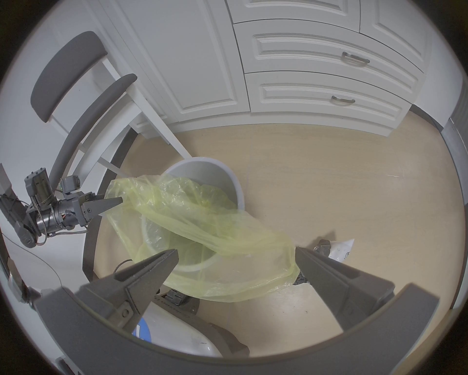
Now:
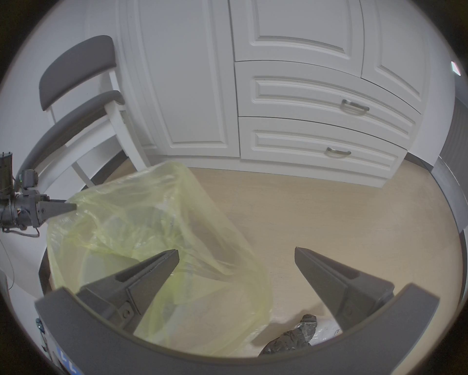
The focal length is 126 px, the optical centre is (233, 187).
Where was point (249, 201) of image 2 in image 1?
[264, 150]
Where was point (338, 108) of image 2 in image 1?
[340, 60]
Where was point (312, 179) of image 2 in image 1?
[320, 126]
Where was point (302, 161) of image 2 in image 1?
[309, 109]
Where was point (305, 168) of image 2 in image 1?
[312, 115]
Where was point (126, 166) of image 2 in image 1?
[140, 141]
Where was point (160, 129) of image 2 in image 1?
[168, 99]
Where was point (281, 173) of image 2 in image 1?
[290, 122]
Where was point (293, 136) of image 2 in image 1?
[298, 87]
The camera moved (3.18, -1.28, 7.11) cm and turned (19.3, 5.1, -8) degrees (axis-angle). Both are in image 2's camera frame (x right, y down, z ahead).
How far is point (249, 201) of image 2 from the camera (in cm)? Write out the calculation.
In image 1: (264, 150)
Lens distortion: small
Without the rotation = (264, 150) rotated by (-19.3, -5.1, 8) degrees = (253, 197)
Parallax in x = 253 - 249 = 4 px, too small to triangulate
Depth ~ 48.4 cm
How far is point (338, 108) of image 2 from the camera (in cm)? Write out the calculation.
In image 1: (340, 60)
Lens distortion: too large to triangulate
Depth ~ 29.3 cm
